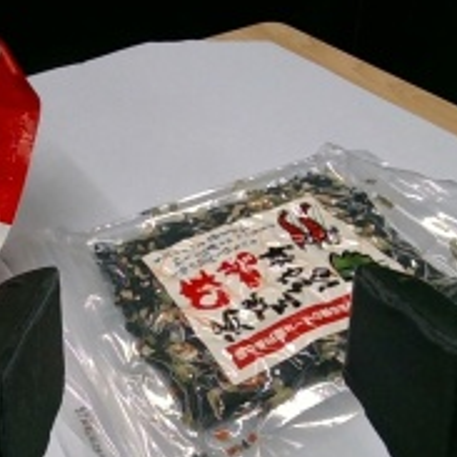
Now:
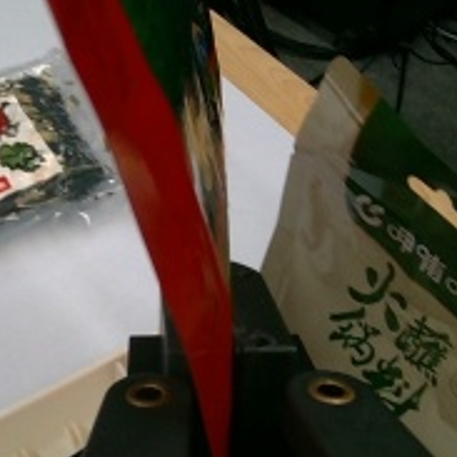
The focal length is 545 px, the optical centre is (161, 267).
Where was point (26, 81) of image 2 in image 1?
[313, 179]
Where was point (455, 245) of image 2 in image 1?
out of view
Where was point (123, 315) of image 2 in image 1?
out of view
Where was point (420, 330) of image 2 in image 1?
out of view
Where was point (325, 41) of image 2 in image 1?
hidden
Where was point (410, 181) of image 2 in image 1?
out of view
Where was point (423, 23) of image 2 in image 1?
out of view
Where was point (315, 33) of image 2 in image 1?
hidden
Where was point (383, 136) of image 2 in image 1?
out of view
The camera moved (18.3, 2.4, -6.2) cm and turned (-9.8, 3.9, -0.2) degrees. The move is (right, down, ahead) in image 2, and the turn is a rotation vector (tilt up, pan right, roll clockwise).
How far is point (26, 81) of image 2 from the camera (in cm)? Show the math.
Match in image 1: (313, 179)
Lens distortion: small
Without the rotation = (313, 179) rotated by (9.8, -3.9, 0.2) degrees = (280, 82)
Parallax in x = 280 - 26 = 254 px
Pixels from centre = 280 - 161 = 119 px
Depth = (focal length * move right - pixels from centre * move ahead) / parallax = (545 * 18.3 - 119 * (-6.2)) / 254 = (9973.5 - (-737.8)) / 254 = 10711.3 / 254 = 42.2 cm
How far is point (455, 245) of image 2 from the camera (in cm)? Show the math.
Match in image 1: out of view, so can't triangulate
Depth by eye: about 15.0 cm
